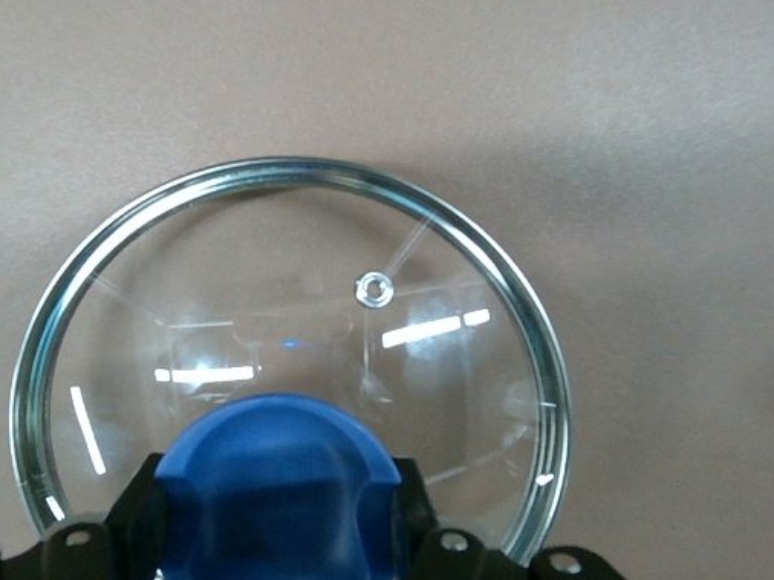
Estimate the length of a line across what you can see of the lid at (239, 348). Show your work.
Physical size ~ 16.6 cm
Endpoints: (26, 334), (564, 370)
Apparent size = sqrt((564 - 26)**2 + (370 - 334)**2) = 539 px
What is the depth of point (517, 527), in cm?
19.1
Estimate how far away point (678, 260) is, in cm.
21.3
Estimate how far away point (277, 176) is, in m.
0.185
